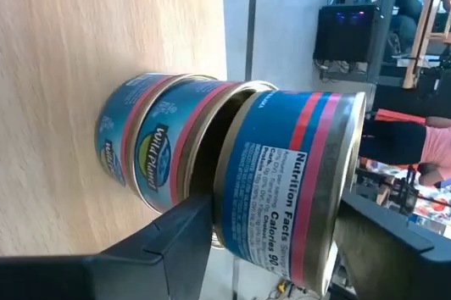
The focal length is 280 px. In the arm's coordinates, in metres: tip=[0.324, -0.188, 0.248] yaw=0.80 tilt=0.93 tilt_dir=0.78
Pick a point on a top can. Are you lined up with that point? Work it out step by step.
Top can: pixel (291, 185)
Going straight down, the gripper lands at: (122, 142)
Gap right in the picture: about -0.009 m, after correcting for the viewing angle (in raw pixels, the point is right of the landing spot)
Gap up in the picture: about 0.014 m, after correcting for the viewing angle (in raw pixels, the point is below the landing spot)
Picture right, in the arm's axes = (cos(yaw), sin(yaw)) = (cos(0.80), sin(0.80)) = (0.697, 0.717)
Picture up, in the arm's axes = (-sin(yaw), cos(yaw)) = (-0.717, 0.697)
Move = gap right * picture right + gap up * picture up = -0.009 * (0.697, 0.717) + 0.014 * (-0.717, 0.697) = (-0.016, 0.003) m
Goal = tip + move = (0.324, -0.188) + (-0.016, 0.003) = (0.308, -0.185) m
Distance to move = sqrt((-0.016)^2 + 0.003^2) = 0.016 m
Lined up (within 0.02 m)? 0.016 < 0.02, so yes
